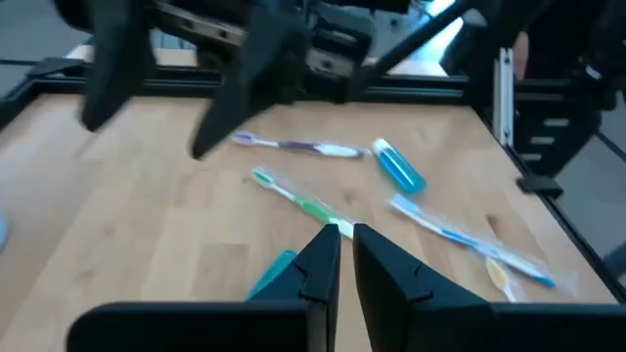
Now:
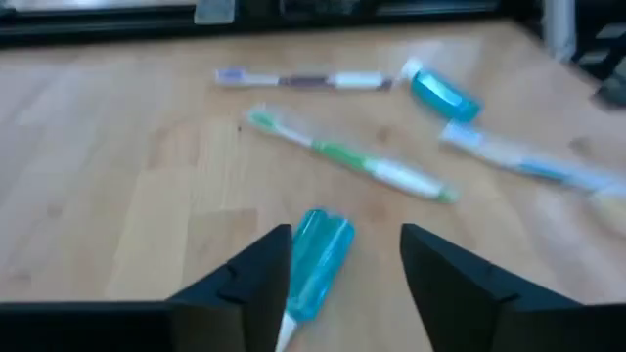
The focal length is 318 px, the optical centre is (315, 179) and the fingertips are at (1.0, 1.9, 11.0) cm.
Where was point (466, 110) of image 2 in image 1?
[413, 184]
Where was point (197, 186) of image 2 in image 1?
[208, 223]
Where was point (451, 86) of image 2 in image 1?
[407, 163]
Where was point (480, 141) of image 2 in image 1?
[418, 210]
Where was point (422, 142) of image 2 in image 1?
[376, 206]
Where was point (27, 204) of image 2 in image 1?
[89, 223]
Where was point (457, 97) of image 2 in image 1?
[409, 173]
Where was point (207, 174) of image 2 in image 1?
[217, 215]
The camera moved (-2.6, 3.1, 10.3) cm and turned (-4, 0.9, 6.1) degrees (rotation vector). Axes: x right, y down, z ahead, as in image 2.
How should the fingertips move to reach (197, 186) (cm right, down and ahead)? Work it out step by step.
Match in image 1: (208, 223)
Lens distortion: small
Without the rotation = (208, 223) rotated by (4, -0.9, -6.1) degrees = (207, 212)
Parallax in y = 212 - 186 = 26 px
Pixels from centre = 212 - 179 = 33 px
Depth = (focal length × move down - pixels from centre × move ahead) / parallax = (318 × 3.1 - 33 × 10.3) / 26 = (985.8 - 339.9) / 26 = 645.9 / 26 = 24.8 cm
Right of the camera = (x - centre x) × depth / focal length = (197 - 315) × 24.8 / 318 = -9.2 cm
Down from the camera = (y - centre y) × depth / focal length = (186 - 179) × 24.8 / 318 = 0.5 cm
Offset = (right, down, depth) - fingertips = (-9.2, 0.5, 24.8) - (1.0, 1.9, 11.0) = (-10.2, -1.4, 13.8) cm
If I closed now, would that point be between the fingertips? no
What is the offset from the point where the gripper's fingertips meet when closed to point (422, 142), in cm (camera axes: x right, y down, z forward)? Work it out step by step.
Match in image 1: (376, 206)
Lens distortion: small
Without the rotation = (376, 206) rotated by (4, -0.9, -6.1) degrees = (372, 177)
Parallax in x = 372 - 422 = -50 px
Pixels from centre = 372 - 315 = 57 px
Depth = (focal length × move right - pixels from centre × move ahead) / parallax = (318 × (-2.6) - 57 × 10.3) / (-50) = (-826.8 - 587.1) / (-50) = -1413.9 / (-50) = 28.3 cm
Right of the camera = (x - centre x) × depth / focal length = (422 - 315) × 28.3 / 318 = 9.5 cm
Down from the camera = (y - centre y) × depth / focal length = (142 - 179) × 28.3 / 318 = -3.3 cm
Offset = (right, down, depth) - fingertips = (9.5, -3.3, 28.3) - (1.0, 1.9, 11.0) = (8.5, -5.2, 17.3) cm
If I closed now, would that point be between the fingertips? no
